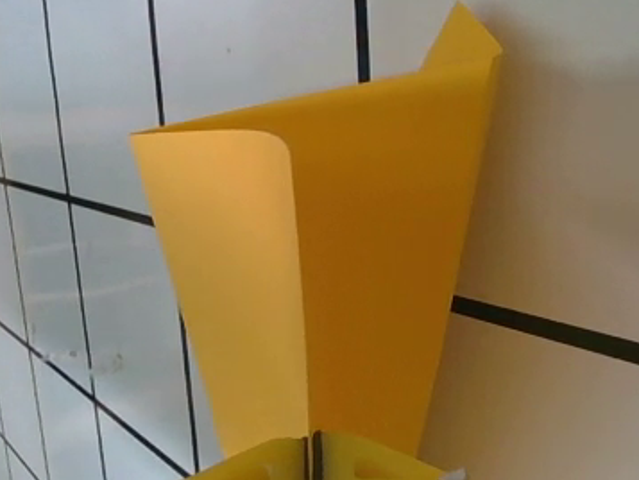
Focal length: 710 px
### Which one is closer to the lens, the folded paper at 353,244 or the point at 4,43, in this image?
The closer one is the folded paper at 353,244.

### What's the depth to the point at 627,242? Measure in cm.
That's 12.0 centimeters.

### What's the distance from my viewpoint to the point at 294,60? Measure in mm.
Estimated at 177 millimeters.

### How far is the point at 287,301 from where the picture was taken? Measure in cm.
That's 12.1 centimeters.

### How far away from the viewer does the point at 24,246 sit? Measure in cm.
Somewhere near 38.8 centimeters.

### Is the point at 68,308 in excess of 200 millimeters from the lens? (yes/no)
yes

